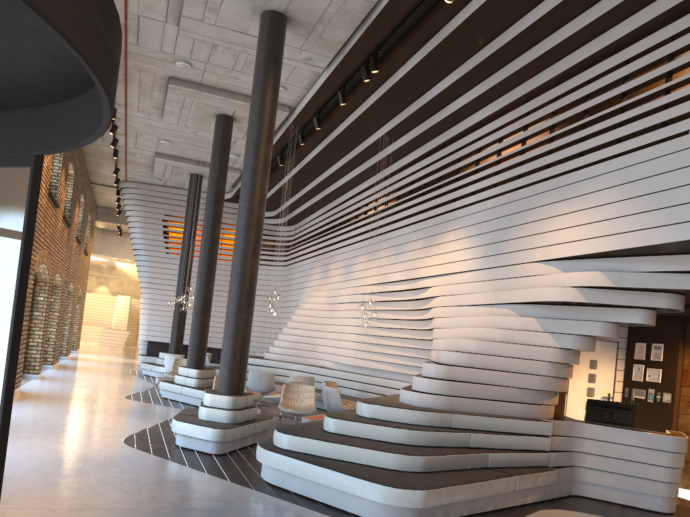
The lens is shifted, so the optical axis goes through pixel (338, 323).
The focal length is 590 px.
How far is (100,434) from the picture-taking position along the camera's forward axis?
7911 mm

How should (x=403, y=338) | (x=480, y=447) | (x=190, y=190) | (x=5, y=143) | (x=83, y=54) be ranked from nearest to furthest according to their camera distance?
(x=83, y=54)
(x=5, y=143)
(x=480, y=447)
(x=403, y=338)
(x=190, y=190)

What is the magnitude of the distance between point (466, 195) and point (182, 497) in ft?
21.4

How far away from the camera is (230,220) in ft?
67.4

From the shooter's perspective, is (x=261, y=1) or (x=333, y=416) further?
(x=261, y=1)

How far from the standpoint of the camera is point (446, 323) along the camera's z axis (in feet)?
31.0

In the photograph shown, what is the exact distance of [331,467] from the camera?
5.71 meters

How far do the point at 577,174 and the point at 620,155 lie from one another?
57 centimetres

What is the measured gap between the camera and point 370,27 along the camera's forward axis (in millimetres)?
8226

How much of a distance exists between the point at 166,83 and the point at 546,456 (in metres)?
9.50

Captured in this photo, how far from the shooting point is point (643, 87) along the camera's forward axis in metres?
6.45

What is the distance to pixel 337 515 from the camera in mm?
5447

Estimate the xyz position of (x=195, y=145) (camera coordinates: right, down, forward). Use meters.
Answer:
(-3.62, -4.51, 15.12)

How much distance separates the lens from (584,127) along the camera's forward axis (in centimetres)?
717

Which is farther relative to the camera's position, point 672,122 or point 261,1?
point 261,1

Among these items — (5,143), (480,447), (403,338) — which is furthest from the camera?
(403,338)

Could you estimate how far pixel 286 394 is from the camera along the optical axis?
10330 mm

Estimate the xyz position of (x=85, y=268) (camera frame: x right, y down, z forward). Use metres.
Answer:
(-9.77, -2.11, 22.96)

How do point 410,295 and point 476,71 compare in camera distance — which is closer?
point 476,71

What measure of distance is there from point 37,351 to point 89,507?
9739 millimetres

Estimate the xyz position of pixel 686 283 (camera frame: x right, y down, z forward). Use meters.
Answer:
(3.65, -0.41, 6.23)

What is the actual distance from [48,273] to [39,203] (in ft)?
8.90

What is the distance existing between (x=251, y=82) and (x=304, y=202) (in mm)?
6882
